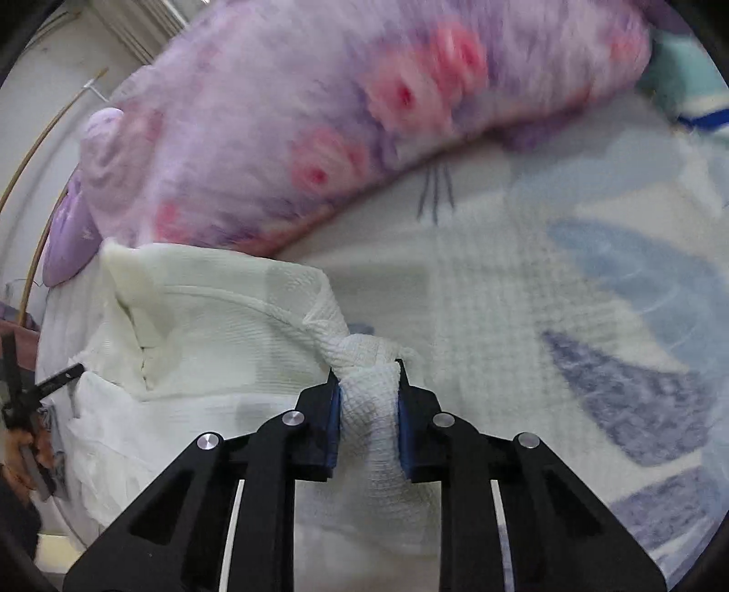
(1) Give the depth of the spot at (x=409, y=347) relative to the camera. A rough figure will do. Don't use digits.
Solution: fifteen centimetres
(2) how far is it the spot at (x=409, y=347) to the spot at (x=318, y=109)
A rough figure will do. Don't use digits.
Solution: fourteen centimetres
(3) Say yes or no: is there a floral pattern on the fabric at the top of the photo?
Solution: Yes, there is.
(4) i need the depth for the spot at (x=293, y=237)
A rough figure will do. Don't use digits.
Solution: nineteen centimetres
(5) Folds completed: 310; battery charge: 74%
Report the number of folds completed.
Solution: 310 folds
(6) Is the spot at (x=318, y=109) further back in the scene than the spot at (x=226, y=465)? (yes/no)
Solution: yes
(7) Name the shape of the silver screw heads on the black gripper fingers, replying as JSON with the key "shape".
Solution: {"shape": "round"}
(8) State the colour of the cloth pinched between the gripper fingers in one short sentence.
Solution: The cloth is white.
